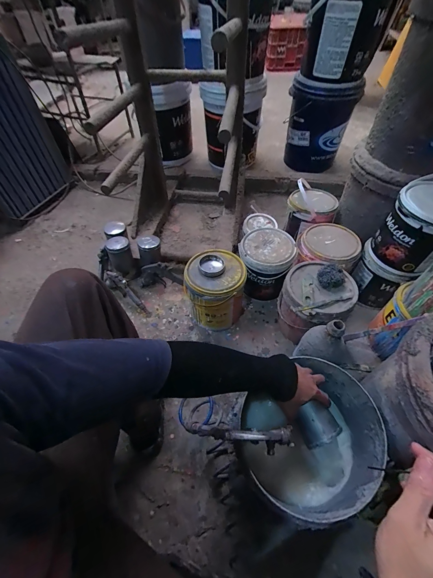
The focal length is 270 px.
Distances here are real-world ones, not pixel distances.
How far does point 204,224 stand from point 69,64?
109.2 cm

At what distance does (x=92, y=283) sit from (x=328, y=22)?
1.29m

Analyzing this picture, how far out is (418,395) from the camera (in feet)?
1.32

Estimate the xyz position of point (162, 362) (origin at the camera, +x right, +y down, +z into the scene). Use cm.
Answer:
(-7.0, 9.5, 34.3)

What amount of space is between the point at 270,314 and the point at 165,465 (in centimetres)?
54.0

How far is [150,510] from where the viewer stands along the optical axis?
0.62 m

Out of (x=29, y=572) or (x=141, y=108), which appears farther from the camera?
(x=141, y=108)

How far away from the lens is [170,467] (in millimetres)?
671

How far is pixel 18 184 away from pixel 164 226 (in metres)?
0.79

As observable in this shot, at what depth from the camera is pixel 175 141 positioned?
146.0 cm

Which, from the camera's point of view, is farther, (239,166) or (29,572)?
(239,166)

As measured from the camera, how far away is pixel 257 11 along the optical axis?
3.228 feet

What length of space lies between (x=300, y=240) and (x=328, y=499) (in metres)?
0.68

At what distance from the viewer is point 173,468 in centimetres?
67.0

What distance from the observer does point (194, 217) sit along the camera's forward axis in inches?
51.25

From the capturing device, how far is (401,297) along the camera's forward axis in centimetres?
70.9

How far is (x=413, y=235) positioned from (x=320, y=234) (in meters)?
0.26

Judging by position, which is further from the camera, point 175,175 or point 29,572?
point 175,175

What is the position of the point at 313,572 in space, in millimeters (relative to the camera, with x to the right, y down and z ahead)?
(206, 602, 564)

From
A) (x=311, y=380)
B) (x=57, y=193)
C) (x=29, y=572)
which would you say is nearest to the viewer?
(x=29, y=572)

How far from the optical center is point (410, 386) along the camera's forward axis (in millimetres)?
424

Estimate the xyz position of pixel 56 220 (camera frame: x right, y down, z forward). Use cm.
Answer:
(-76.7, -32.8, 127.0)

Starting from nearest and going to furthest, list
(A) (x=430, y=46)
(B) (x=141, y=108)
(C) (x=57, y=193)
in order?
(A) (x=430, y=46)
(B) (x=141, y=108)
(C) (x=57, y=193)
